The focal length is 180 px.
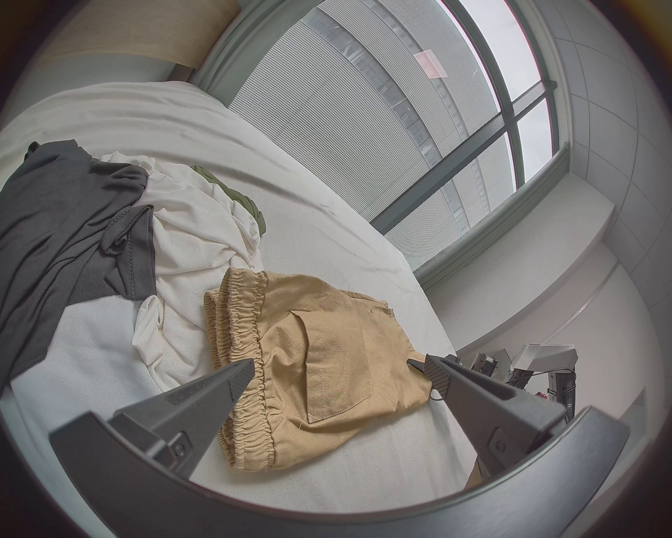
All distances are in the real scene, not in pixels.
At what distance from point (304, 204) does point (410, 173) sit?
3.720 ft

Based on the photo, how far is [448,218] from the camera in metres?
1.460

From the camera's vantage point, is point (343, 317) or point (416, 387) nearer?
point (343, 317)

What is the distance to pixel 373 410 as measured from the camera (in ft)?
0.608

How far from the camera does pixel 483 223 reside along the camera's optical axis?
56.61 inches

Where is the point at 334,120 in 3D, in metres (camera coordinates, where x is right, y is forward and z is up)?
(-0.006, 0.907, 0.903)

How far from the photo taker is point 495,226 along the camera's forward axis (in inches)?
57.23

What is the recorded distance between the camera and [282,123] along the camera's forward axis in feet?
2.802

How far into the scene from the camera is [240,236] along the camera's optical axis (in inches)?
7.81

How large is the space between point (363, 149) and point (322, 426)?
1.343m

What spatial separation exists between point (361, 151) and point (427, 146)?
1.742 feet

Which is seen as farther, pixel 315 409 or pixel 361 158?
pixel 361 158

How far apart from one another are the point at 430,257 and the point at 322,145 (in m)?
1.468

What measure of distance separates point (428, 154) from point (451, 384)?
1577mm

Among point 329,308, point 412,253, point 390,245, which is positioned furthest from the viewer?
point 412,253

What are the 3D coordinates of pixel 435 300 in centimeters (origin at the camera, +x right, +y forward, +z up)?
(114.1, 190.5, -35.4)

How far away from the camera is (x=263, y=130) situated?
849mm

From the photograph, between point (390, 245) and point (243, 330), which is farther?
point (390, 245)

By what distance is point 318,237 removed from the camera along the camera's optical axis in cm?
46.2

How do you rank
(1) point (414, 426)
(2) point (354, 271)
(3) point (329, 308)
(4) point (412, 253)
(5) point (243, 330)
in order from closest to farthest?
(5) point (243, 330) → (3) point (329, 308) → (1) point (414, 426) → (2) point (354, 271) → (4) point (412, 253)

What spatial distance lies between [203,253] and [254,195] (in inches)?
10.13

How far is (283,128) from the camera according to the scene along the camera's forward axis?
87.5 centimetres

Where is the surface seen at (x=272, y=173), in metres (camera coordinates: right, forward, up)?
(-0.189, 0.486, 0.288)
